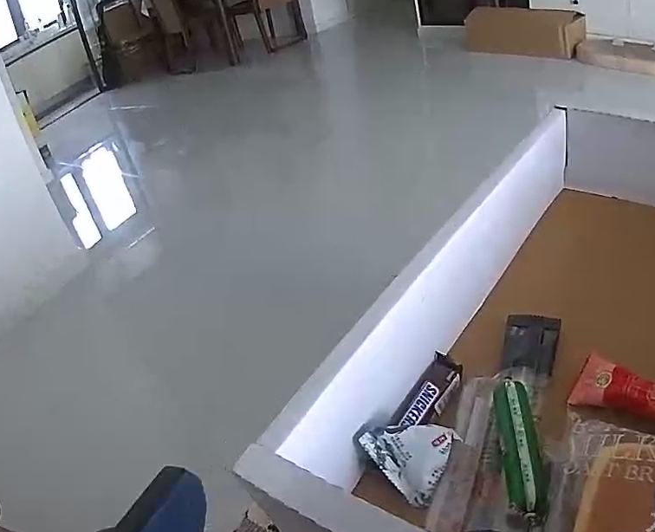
Q: Compute the depth of the white-walled box at pixel (x=404, y=295) in camera coordinates. Answer in a sentence. It may not be in the frame, in which case answer 'NOT_FOUND'.
A: The white-walled box at pixel (x=404, y=295) sits about 12.3 inches away.
Q: Estimate the distance from the camera to the green stick pack at pixel (x=521, y=442). Tell me briefly. It may not be in the frame, in which case answer 'NOT_FOUND'.
A: Roughly 10.8 inches from the viewpoint.
Q: Please give distance of the spot at pixel (x=649, y=250) from the spot at pixel (x=457, y=328). Tell me briefly.
A: About 8.1 inches.
Q: The bagged bread loaf at pixel (x=629, y=528) further away than the spot at pixel (x=500, y=114)? It may not be in the frame, in which case answer 'NOT_FOUND'.
A: No.
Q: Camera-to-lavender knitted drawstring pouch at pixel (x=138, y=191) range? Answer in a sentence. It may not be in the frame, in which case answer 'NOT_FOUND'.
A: NOT_FOUND
Q: Give the depth of the silver pouch at pixel (x=412, y=459) relative to the camera. Answer in a sentence. It may not be in the frame, in which case answer 'NOT_FOUND'.
A: That's 11.3 inches.
